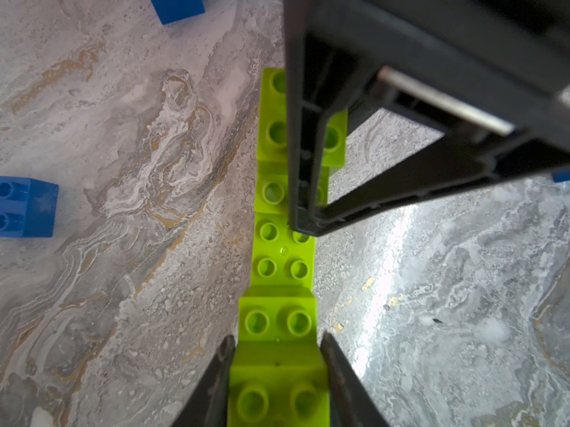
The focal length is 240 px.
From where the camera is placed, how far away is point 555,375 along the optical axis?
171 mm

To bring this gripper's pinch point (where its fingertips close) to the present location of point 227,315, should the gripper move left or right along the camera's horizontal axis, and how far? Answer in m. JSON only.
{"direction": "left", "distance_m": 0.034}

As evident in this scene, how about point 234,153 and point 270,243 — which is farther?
point 234,153

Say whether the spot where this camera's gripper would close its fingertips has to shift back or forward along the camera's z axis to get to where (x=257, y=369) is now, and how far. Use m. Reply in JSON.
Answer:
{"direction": "back", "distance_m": 0.020}

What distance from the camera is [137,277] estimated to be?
0.491 ft

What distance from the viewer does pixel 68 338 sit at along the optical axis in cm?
14.3

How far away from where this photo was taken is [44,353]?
0.463ft

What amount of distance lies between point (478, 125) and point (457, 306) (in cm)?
16.4

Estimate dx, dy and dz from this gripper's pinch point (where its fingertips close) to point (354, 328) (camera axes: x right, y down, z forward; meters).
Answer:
(0.048, 0.022, 0.064)

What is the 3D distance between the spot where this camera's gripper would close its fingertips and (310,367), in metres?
0.021

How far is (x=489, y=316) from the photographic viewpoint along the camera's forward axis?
170 millimetres

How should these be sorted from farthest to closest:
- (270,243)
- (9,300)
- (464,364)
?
(464,364) > (9,300) > (270,243)

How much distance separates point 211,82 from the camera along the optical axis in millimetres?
164

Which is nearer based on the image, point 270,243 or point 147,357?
point 270,243

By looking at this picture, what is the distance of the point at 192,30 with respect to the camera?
0.544 feet

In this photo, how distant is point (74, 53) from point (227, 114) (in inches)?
4.32

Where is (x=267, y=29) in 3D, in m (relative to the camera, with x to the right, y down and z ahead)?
(-0.013, -0.125, 0.171)

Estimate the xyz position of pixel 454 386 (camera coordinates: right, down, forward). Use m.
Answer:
(0.112, 0.107, 0.163)

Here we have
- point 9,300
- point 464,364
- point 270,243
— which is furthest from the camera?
point 464,364

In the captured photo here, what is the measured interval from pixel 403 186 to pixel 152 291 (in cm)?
15.2

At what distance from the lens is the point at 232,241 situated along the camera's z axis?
0.157 metres

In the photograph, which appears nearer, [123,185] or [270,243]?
[270,243]

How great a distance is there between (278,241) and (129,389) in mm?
130

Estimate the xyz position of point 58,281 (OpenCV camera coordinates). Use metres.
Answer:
(-0.140, 0.040, 0.145)

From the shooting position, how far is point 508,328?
0.170 meters

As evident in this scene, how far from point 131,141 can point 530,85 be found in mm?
185

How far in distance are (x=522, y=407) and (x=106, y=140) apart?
32.3 cm
